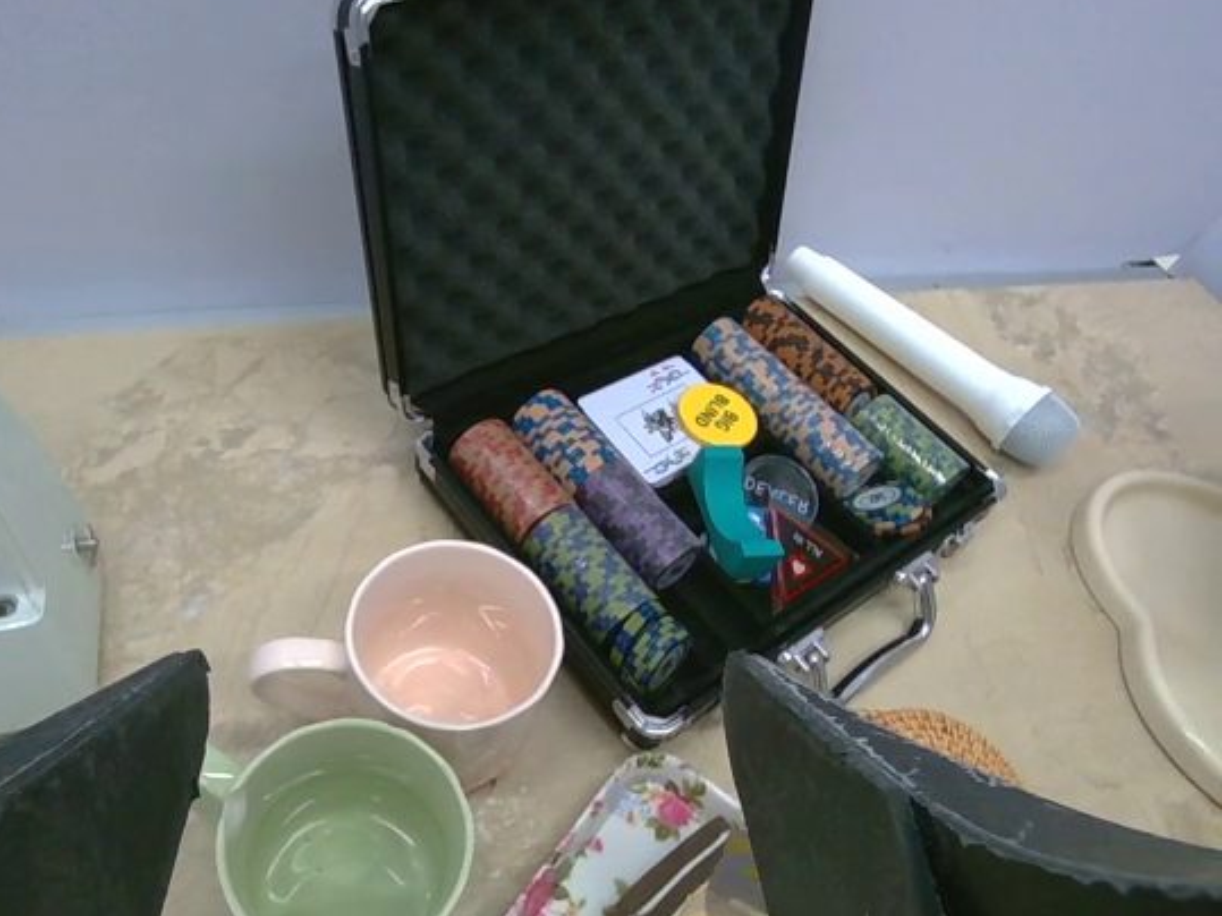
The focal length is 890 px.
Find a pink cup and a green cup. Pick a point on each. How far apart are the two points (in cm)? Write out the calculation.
Pink cup: at (447, 656), depth ≈ 43.2 cm
Green cup: at (348, 837), depth ≈ 37.6 cm
Difference in the image plane ≈ 7.9 cm
Depth difference = 43.2 - 37.6 = 5.6 cm
Total distance = sqrt(difference in the image plane^2 + depth difference^2) = sqrt(7.9^2 + 5.6^2) = 9.7 cm
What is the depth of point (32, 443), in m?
0.37
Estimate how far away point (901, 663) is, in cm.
48.6
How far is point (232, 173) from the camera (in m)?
0.53
